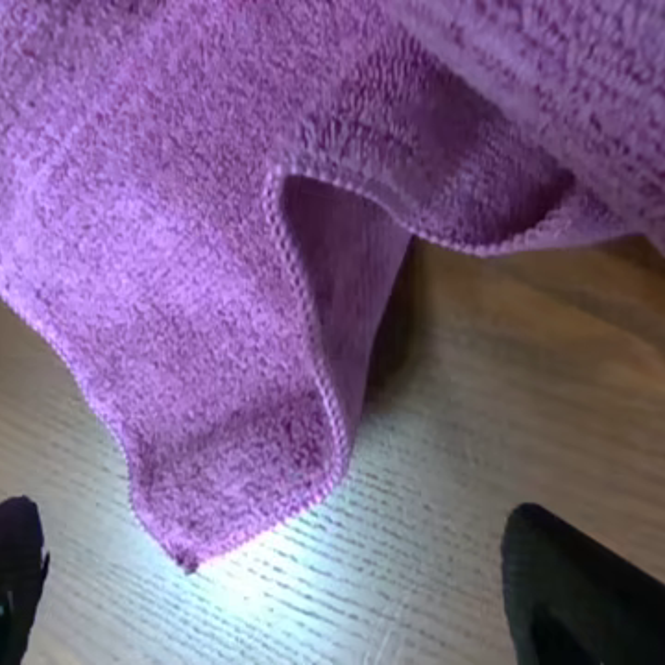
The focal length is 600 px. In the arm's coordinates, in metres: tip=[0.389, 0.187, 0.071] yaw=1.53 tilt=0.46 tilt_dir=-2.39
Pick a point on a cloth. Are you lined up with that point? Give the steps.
Cloth: at (181, 159)
Where the gripper would land: (365, 424)
Gap right in the picture ≈ -0.049 m
Gap up in the picture ≈ 0.073 m
Picture right, in the arm's axes = (cos(yaw), sin(yaw)) = (cos(1.53), sin(1.53)) = (0.041, 0.999)
Picture up, in the arm's axes = (-sin(yaw), cos(yaw)) = (-0.999, 0.041)
Move = gap right × picture right + gap up × picture up = -0.049 × (0.041, 0.999) + 0.073 × (-0.999, 0.041) = (-0.075, -0.046) m
Goal = tip + move = (0.389, 0.187) + (-0.075, -0.046) = (0.314, 0.141) m
Length of the move = √((-0.075)² + (-0.046)²) = 0.088 m
Lined up (within 0.02 m)? 0.088 ≥ 0.02, so no
